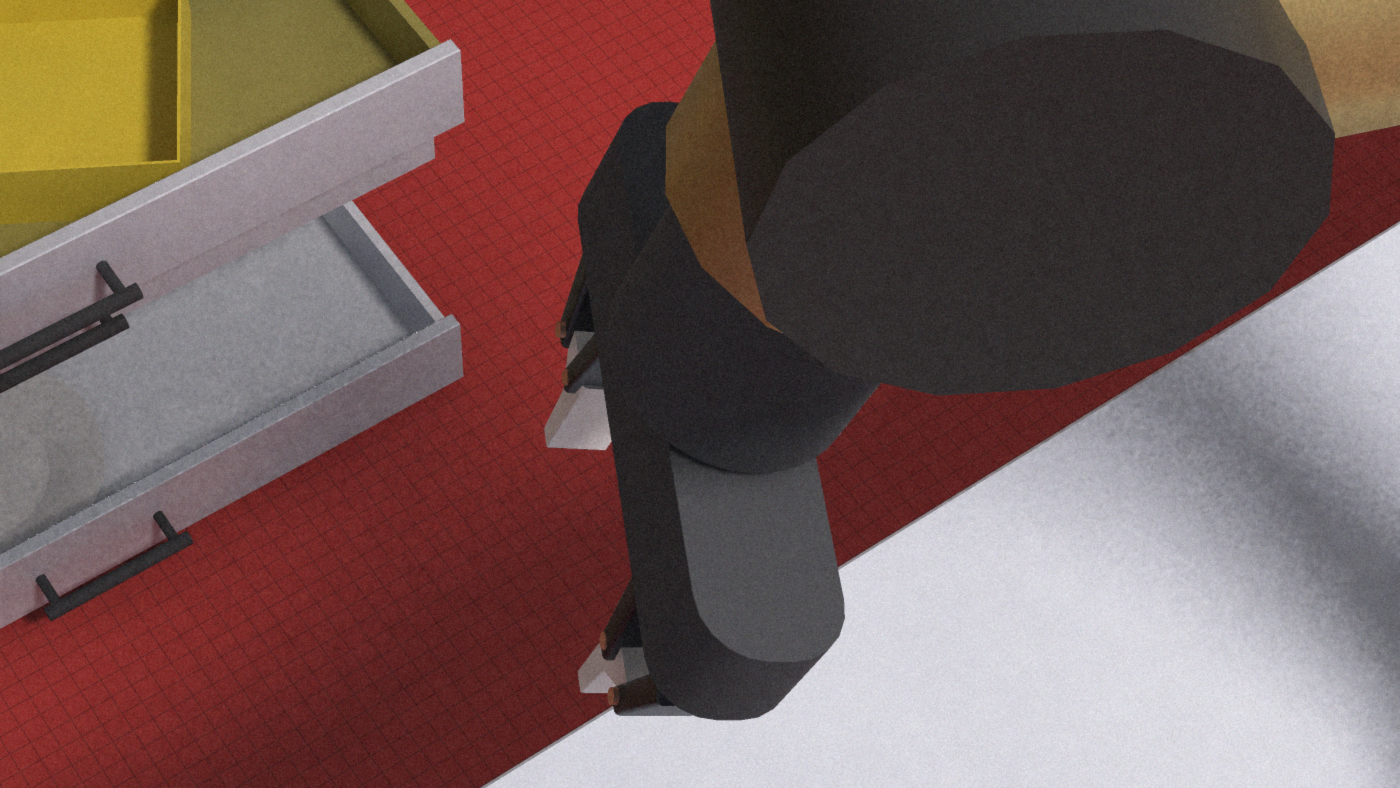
From the camera, how far is the surface at (1241, 504)? Measure in millimeters. Roughly is fine. Answer in a sentence.
Along the camera's viewing axis, the surface at (1241, 504) is 1087 millimetres out.
Now find how far the surface at (654, 726) is from the surface at (647, 359). Measure in millimeters. Roughly is fine. Answer in a sentence.
The straight-line distance between the surface at (647, 359) and the surface at (654, 726) is 486 millimetres.
Estimate the distance between the camera and the surface at (298, 645). Measure in millimeters. Roughly is fine. Answer in a sentence.
The distance from the camera to the surface at (298, 645) is 1806 millimetres.
How much distance separates the camera from the surface at (654, 726)? Measure in millimeters. Roughly is fine. Answer in a sentence.
In this image, the depth of the surface at (654, 726) is roughly 1014 millimetres.
